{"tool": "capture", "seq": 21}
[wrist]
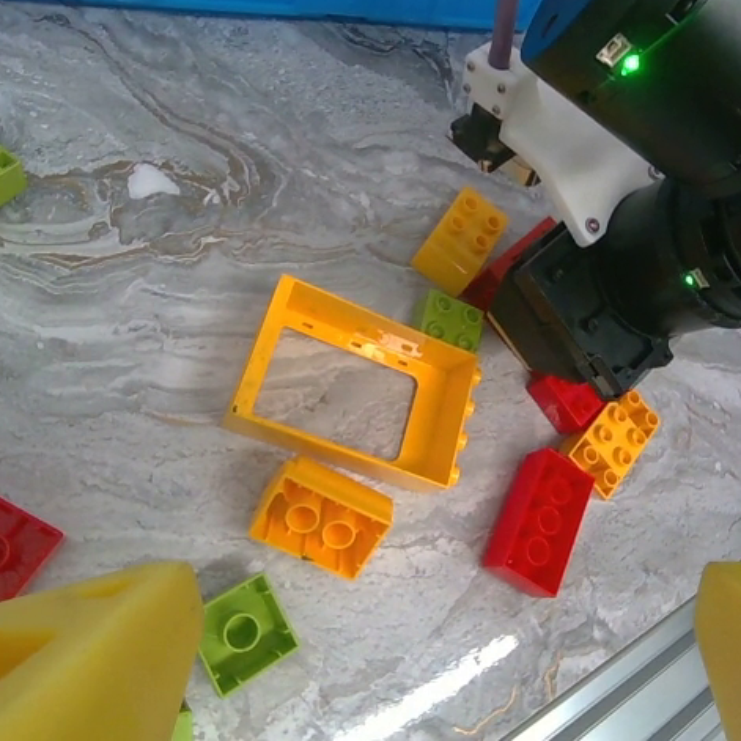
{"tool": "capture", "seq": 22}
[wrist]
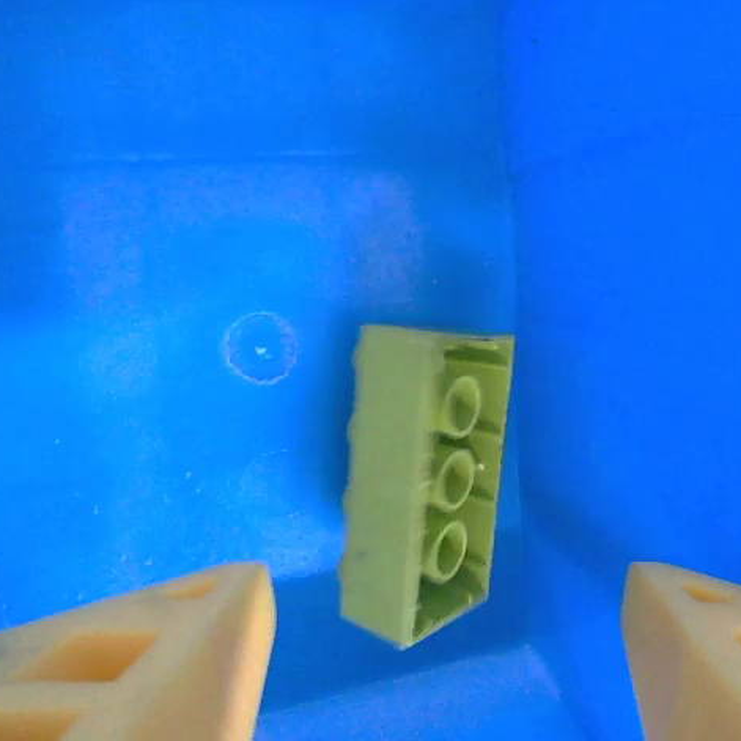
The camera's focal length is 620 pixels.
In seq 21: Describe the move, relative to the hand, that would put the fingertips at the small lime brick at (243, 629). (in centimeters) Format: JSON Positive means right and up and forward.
{"right_cm": -7, "up_cm": -11, "forward_cm": 9}
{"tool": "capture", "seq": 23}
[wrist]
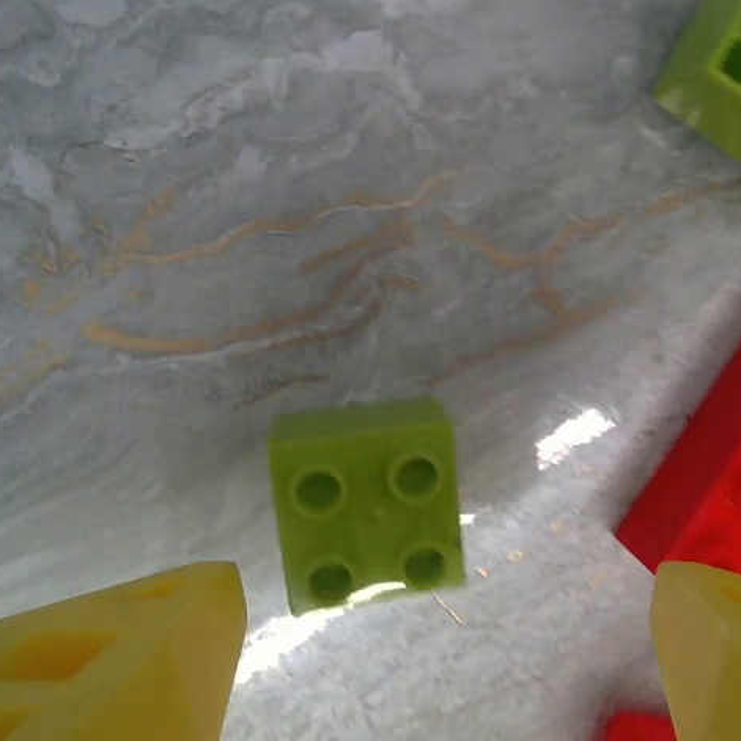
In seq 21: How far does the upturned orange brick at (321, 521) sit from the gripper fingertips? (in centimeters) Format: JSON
{"answer_cm": 16}
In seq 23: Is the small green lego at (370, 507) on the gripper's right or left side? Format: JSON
{"answer": "left"}
